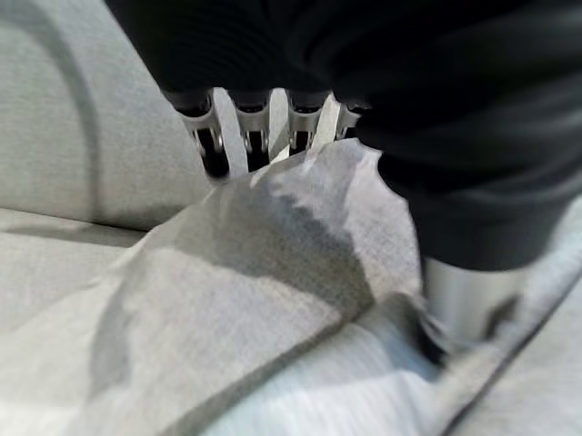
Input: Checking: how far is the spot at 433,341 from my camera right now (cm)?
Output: 8.9
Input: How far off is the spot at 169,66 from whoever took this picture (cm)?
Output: 8.1
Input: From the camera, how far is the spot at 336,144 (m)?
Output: 0.137
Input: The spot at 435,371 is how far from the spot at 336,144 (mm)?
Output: 102
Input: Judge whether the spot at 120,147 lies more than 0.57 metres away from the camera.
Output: nope
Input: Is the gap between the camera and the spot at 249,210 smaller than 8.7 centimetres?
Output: nope
